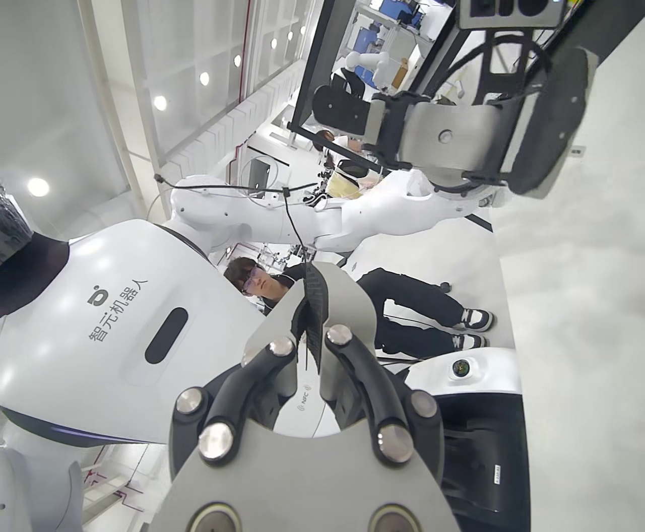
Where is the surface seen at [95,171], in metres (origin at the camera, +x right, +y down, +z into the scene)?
(-2.506, -1.118, 2.726)

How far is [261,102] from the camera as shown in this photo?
419.1 cm

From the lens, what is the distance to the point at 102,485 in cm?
354.3

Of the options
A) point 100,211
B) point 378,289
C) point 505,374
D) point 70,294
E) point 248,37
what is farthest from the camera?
point 248,37

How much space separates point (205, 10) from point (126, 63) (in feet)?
4.63

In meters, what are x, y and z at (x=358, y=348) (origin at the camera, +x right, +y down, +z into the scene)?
(0.015, 0.026, 0.076)

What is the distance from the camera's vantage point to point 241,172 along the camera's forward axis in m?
4.87

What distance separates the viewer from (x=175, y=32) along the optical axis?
254.4 centimetres

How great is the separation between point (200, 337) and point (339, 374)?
0.28 meters

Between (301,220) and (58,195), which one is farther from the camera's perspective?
(58,195)

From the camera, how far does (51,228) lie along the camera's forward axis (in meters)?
2.59

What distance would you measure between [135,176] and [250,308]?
12.215 ft

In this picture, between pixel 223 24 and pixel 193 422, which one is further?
pixel 223 24

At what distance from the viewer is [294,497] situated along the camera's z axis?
0.05 metres

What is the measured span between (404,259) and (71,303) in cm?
194.6

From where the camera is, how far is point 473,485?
46.7 centimetres

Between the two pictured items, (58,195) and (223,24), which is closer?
(58,195)

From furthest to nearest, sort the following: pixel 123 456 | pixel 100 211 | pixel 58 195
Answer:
pixel 123 456
pixel 100 211
pixel 58 195

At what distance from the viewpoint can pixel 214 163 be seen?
152.76 inches

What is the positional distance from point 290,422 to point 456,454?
45.2 centimetres

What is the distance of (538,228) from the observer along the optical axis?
30.5cm

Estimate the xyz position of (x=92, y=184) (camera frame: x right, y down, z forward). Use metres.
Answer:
(-2.577, -0.971, 2.772)

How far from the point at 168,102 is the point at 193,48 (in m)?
0.77
